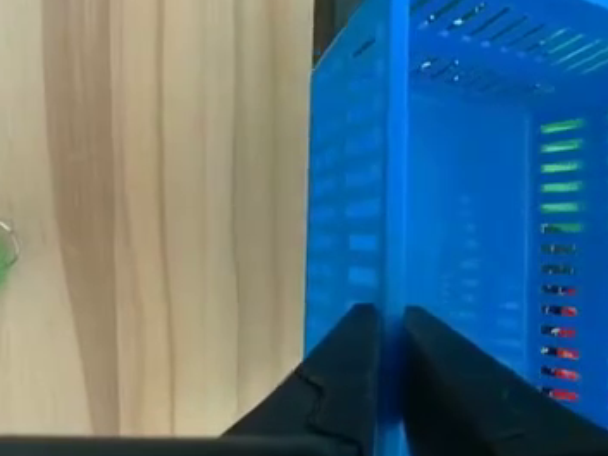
i need the depth for the spot at (453, 422)
Tell me briefly.
Answer:
The spot at (453, 422) sits 0.070 metres from the camera.
What's the camera's distance to the spot at (584, 233)? Answer in a sentence.
Answer:
From the viewpoint of this photo, the spot at (584, 233) is 0.173 metres away.
the spot at (90, 69) or the spot at (329, 172) nearer to camera
Answer in a sentence.
Answer:
Between the spot at (90, 69) and the spot at (329, 172), the one that comes first in depth is the spot at (329, 172).
Between the spot at (335, 42) and the spot at (293, 305), which is at greater depth? Answer in a sentence.
Answer:
As for the spot at (335, 42) and the spot at (293, 305), the farther away is the spot at (293, 305).
